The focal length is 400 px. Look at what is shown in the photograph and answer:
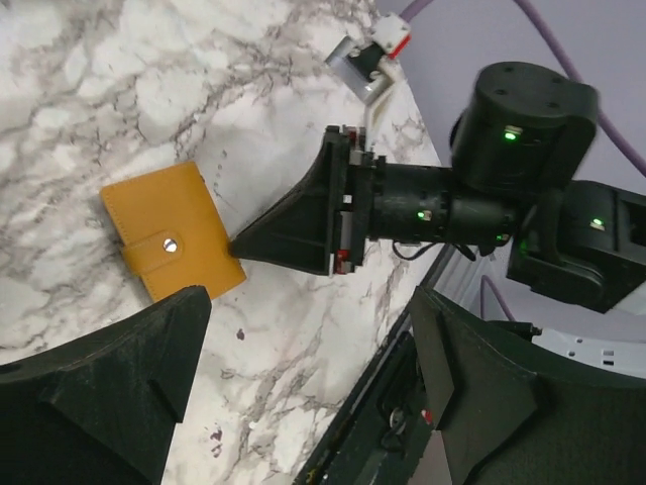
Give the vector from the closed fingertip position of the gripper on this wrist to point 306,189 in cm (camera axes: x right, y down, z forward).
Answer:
(-0.7, -5.8, 12.2)

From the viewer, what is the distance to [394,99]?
56.6 cm

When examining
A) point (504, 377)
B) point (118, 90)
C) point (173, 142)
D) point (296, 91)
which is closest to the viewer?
point (504, 377)

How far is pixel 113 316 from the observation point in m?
0.266

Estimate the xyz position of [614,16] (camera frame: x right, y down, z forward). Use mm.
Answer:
(340, -272, 463)

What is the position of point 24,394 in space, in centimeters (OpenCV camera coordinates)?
(-4.6, 2.3, 6.0)

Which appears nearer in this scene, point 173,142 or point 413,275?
point 173,142

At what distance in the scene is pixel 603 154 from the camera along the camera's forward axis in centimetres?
54.4

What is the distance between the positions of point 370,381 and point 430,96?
439 millimetres

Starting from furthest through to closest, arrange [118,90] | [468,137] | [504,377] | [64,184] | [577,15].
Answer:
[577,15]
[118,90]
[64,184]
[468,137]
[504,377]

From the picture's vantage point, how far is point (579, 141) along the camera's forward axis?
21.2 cm

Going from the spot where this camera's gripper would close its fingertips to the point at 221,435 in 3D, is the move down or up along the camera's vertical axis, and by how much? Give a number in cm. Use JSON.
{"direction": "down", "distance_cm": 13.0}

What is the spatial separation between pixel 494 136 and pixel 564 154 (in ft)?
0.136

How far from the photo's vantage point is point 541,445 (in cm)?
6.2

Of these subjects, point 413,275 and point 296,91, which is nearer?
point 296,91

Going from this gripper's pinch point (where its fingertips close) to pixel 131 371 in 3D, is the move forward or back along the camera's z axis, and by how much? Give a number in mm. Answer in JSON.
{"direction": "back", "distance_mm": 57}

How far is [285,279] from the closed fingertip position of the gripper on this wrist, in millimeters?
231

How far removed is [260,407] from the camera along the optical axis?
0.341 m

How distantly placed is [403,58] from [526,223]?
44.6 centimetres

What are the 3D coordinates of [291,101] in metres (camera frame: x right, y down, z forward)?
(-0.037, -0.153, 0.414)

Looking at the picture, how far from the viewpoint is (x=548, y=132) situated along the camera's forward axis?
0.688 feet

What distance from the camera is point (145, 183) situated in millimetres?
278

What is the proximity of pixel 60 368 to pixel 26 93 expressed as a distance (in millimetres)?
250

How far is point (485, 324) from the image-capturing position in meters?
0.106

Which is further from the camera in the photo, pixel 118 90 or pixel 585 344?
pixel 585 344

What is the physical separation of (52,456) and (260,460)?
30.3 cm

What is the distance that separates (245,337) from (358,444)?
189mm
